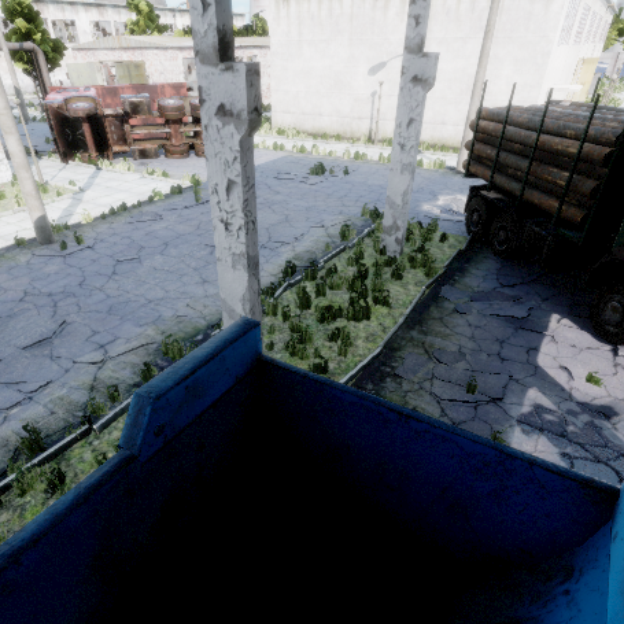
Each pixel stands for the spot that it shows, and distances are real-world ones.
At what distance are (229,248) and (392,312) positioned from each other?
4.88 m

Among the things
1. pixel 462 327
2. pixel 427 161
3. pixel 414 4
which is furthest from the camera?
pixel 427 161

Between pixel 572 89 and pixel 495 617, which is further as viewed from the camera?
pixel 572 89

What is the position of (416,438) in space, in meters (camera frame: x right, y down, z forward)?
(0.71, 0.88, 2.98)

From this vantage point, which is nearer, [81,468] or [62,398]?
[81,468]

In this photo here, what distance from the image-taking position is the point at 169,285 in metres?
11.2

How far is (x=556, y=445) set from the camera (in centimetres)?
677

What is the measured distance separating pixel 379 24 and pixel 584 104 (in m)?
16.8

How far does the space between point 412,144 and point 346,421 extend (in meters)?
9.97

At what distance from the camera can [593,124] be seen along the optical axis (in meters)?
10.1

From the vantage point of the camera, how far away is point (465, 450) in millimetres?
2815

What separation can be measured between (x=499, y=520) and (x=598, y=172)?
8.88 metres

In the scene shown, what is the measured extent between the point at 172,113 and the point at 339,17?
11.7 meters

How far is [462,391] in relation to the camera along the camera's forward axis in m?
7.82

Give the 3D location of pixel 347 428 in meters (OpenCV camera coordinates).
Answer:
(0.27, 0.90, 3.28)

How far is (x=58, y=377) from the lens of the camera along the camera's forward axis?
784 cm

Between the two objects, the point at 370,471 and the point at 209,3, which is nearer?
the point at 370,471

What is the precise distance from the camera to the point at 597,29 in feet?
148

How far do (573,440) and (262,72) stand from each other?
46.2 meters

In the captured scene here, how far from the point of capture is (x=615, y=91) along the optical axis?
56177 mm

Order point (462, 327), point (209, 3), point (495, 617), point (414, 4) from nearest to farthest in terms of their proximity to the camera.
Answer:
point (495, 617), point (209, 3), point (462, 327), point (414, 4)

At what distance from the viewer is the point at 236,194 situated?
20.1 feet

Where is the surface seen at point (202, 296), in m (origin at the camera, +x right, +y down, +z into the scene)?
(-2.67, -0.32, 10.56)
